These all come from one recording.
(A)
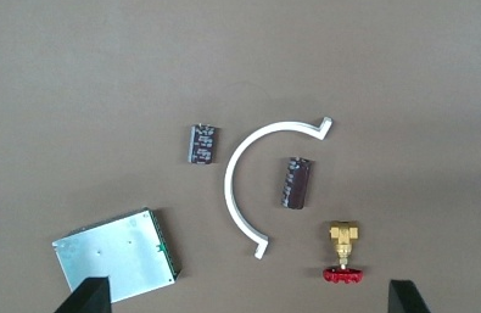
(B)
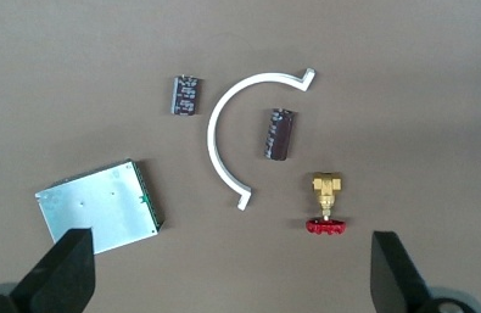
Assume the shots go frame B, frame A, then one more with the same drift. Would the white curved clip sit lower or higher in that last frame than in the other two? lower
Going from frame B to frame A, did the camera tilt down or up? up
